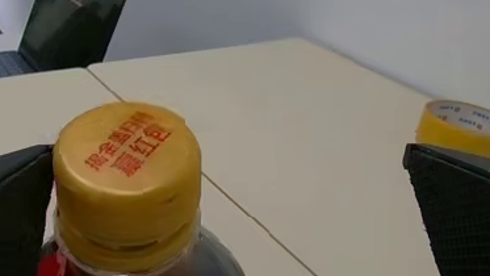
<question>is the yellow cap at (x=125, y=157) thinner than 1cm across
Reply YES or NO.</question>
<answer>NO</answer>
